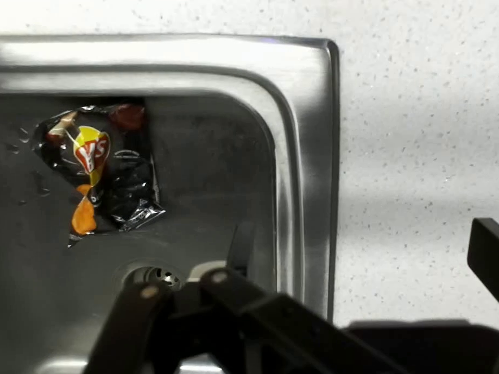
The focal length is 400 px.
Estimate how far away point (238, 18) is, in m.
0.273
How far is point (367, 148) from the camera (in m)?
0.303
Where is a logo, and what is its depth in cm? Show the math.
Position in the image: (93, 143)
Endpoints: (74, 150), (105, 160)
Size in pixels = sqrt((105 - 74)^2 + (160 - 150)^2) = 33 px
Physical size ≈ 3.3 cm
Distance = focal length * physical size / size in pixels = 400 * 3.3 / 33 = 40.0 cm
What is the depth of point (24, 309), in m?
0.526
